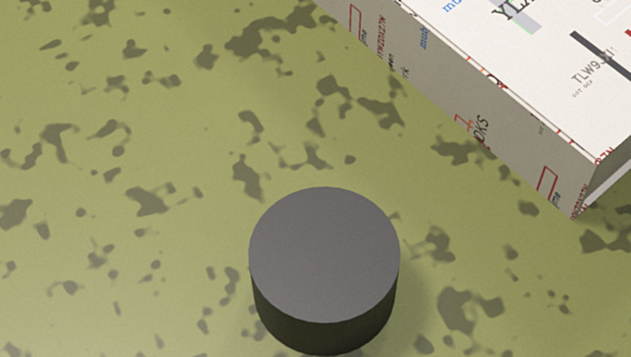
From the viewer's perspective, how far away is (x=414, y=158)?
300 mm

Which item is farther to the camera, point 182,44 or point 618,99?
point 182,44

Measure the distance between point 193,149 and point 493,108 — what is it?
88 mm

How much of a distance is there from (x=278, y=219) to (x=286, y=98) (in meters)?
0.06

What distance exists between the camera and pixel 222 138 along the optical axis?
30.4 cm

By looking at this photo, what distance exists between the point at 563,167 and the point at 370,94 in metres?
0.07

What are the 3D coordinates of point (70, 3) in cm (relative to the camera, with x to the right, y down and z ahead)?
(-7.9, -5.7, 33.2)

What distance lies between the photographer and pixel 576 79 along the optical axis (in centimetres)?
27.6

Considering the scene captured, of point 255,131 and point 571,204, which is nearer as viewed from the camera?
point 571,204

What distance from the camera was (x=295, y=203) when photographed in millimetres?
266

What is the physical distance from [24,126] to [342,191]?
10.3 centimetres

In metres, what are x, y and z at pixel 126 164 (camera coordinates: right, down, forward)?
(-0.055, -0.004, 0.300)

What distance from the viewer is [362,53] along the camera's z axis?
320 mm

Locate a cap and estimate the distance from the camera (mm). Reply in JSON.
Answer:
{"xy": [324, 270], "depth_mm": 256}

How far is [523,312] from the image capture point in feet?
0.90

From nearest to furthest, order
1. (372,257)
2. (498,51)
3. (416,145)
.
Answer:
(372,257), (498,51), (416,145)

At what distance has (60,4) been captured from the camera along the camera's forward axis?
1.087ft

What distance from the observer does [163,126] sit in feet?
1.01
